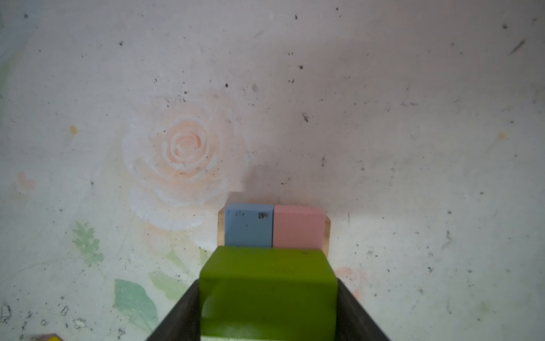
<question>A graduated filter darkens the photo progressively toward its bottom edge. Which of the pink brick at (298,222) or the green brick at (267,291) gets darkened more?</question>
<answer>the green brick</answer>
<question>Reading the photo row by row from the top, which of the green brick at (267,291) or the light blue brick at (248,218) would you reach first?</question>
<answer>the light blue brick</answer>
